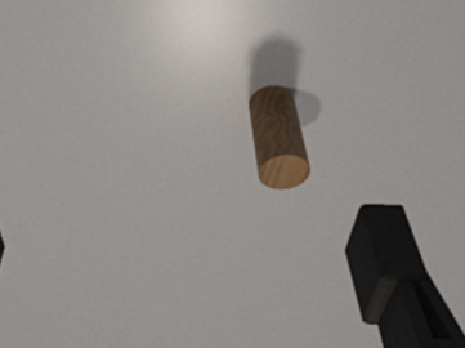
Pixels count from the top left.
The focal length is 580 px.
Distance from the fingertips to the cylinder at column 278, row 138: 0.253 m.
